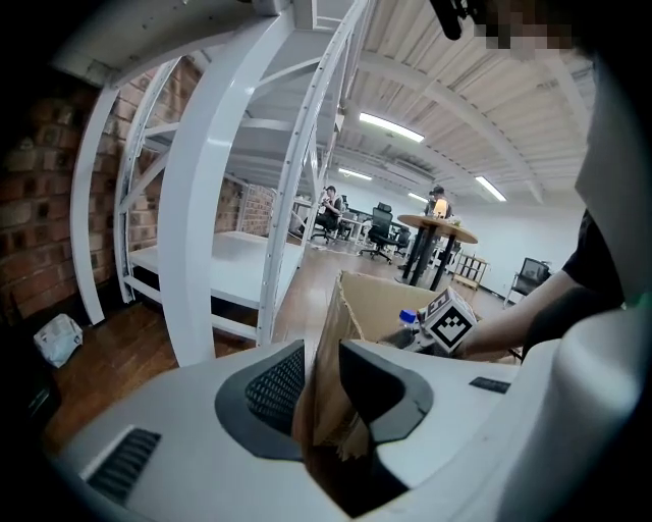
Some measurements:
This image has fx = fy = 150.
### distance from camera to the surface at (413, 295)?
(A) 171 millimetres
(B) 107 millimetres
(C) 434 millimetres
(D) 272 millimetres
(C)

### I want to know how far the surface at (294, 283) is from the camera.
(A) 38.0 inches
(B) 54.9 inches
(A)

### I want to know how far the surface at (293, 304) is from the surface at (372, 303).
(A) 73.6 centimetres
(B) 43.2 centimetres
(B)

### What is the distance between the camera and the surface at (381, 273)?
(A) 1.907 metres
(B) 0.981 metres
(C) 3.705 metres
(A)

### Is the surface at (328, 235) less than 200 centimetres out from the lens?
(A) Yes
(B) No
(B)

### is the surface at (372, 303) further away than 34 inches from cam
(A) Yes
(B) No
(B)

